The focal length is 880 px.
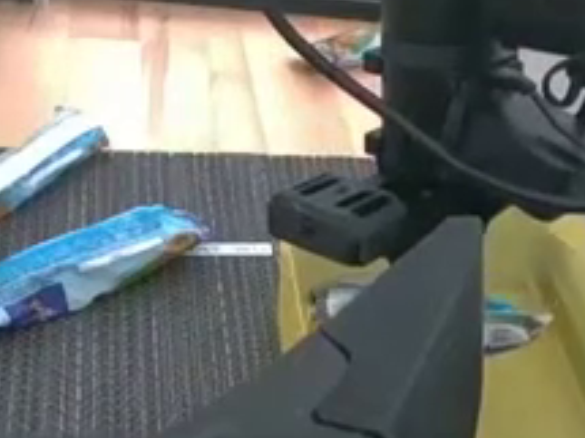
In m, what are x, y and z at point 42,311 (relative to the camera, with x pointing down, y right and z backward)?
(0.045, -0.122, -0.497)

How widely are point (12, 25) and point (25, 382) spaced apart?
12.22 inches

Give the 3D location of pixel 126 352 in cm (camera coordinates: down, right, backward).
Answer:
(6.7, -8.0, -49.2)

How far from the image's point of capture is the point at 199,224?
53.7 cm

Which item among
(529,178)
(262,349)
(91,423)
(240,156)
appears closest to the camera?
(529,178)

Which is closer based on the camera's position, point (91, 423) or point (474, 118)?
point (474, 118)

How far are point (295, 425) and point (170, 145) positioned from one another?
557mm

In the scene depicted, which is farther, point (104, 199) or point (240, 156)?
point (240, 156)

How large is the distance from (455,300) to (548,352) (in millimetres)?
466

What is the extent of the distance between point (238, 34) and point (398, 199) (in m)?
0.354

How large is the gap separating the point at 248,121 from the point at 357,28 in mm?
170

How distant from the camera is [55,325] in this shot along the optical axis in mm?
499

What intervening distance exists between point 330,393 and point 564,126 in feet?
1.145

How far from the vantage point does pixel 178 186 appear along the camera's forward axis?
58.5 centimetres

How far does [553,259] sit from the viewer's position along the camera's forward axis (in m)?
0.527

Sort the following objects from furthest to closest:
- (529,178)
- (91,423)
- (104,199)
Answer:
(104,199) > (91,423) > (529,178)

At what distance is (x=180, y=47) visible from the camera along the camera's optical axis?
2.290 ft

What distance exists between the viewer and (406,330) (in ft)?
0.250

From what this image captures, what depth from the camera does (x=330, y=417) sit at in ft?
0.211

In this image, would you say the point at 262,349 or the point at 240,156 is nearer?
the point at 262,349

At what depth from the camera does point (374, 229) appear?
0.383 meters

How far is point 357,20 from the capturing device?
76.8cm

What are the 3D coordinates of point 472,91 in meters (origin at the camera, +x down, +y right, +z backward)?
(-0.058, 0.081, -0.391)
